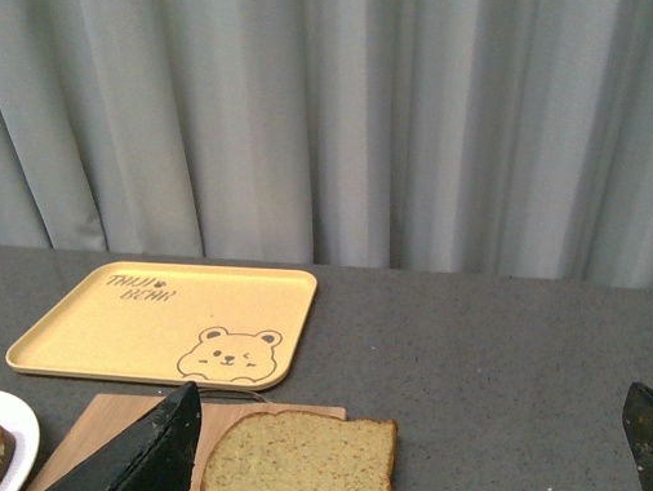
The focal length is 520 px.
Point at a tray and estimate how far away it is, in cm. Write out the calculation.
Position in the image: (213, 326)
Opposite edges: (42, 318), (301, 331)
Apparent span = √((301 − 42)² + (331 − 318)²) = 259 px
True span ≈ 31.0 cm
Depth = focal length × true span ÷ apparent span = 520 × 31.0 ÷ 259 = 62.2 cm
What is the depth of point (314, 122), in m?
0.67
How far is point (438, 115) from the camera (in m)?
0.64
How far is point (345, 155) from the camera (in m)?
0.66
